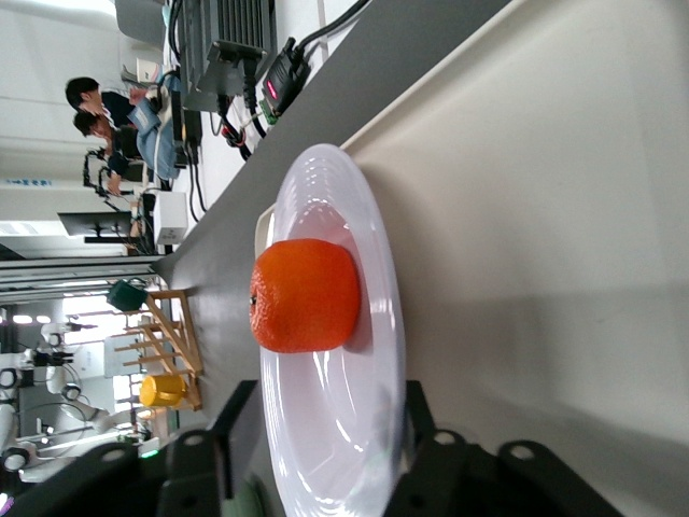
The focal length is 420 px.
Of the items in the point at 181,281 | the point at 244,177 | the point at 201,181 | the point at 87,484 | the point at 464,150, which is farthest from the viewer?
the point at 181,281

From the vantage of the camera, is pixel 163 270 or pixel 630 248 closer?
pixel 630 248

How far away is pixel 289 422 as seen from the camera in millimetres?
282

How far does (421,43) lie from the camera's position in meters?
0.203

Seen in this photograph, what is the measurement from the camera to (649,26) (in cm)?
11.4

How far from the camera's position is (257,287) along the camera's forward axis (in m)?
0.224

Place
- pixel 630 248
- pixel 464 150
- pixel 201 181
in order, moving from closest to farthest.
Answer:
pixel 630 248 → pixel 464 150 → pixel 201 181

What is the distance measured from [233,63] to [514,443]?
1.383 ft

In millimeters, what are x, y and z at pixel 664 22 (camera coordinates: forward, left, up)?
(111, -85, 64)

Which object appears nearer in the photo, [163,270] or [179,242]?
[179,242]

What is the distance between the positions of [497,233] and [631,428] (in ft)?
0.254

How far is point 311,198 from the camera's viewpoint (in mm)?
239

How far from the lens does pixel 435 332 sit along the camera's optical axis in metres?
0.199

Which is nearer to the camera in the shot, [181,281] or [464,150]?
[464,150]

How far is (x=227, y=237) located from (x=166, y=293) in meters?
0.574

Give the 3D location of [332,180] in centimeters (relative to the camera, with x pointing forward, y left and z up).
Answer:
(20.2, 0.8, 3.9)

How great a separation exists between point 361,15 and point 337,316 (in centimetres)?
18.1

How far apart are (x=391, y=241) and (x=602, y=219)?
11.4 centimetres

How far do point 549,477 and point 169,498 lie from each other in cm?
8.6

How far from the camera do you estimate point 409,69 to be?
0.212m

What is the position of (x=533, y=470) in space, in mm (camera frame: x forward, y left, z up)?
(100, -45, -51)

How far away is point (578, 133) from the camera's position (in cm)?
13.3

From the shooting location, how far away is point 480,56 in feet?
0.530
